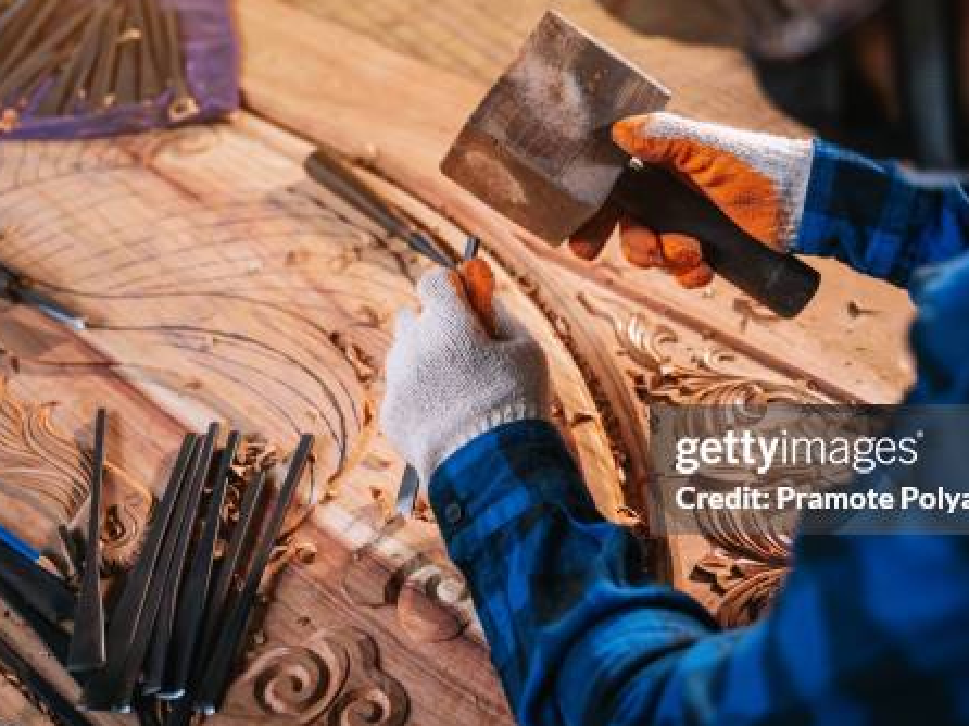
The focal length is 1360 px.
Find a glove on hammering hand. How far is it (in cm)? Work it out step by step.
Pixel: (718, 174)
Endpoints: (572, 238), (811, 161)
Apparent span = sqrt((811 - 572)^2 + (238 - 161)^2) = 251 px
Physical span ≈ 17.5 cm
Distance = focal length * physical span / apparent span = 1360 * 17.5 / 251 = 94.8 cm
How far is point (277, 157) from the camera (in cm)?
117.3
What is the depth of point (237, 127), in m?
1.21
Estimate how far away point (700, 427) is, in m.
0.96
